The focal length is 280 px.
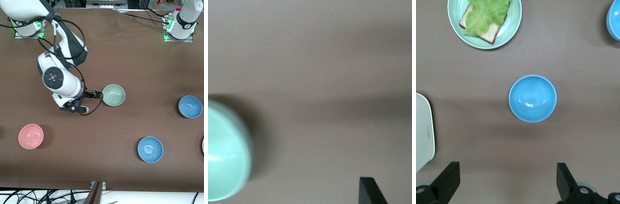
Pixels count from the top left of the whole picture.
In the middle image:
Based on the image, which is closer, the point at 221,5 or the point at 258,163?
the point at 221,5

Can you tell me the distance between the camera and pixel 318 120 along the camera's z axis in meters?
0.347

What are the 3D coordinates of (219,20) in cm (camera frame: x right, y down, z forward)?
(-10.6, -9.5, 31.5)

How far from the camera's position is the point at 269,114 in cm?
35.3

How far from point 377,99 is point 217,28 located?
205mm

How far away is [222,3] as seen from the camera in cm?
30.7

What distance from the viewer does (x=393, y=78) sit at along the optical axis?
315 millimetres

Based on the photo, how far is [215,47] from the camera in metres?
0.329

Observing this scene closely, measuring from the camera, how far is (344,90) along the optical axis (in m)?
0.328

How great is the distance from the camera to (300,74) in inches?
12.90

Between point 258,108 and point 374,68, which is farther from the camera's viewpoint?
point 258,108

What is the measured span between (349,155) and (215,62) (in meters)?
0.203

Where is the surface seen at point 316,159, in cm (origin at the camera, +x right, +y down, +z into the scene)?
(0.8, 7.3, 36.9)

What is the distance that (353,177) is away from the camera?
372 mm

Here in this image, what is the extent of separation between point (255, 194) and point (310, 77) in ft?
0.636

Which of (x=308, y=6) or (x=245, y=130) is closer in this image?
(x=308, y=6)

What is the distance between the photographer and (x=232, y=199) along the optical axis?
414 millimetres

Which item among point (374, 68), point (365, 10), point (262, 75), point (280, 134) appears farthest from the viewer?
point (280, 134)

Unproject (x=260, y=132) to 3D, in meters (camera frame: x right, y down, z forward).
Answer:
(-0.064, 0.039, 0.364)

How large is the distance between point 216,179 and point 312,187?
128mm

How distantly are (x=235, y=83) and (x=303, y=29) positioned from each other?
0.358 feet

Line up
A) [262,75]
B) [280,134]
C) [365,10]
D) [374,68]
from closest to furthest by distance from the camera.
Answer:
[365,10]
[374,68]
[262,75]
[280,134]
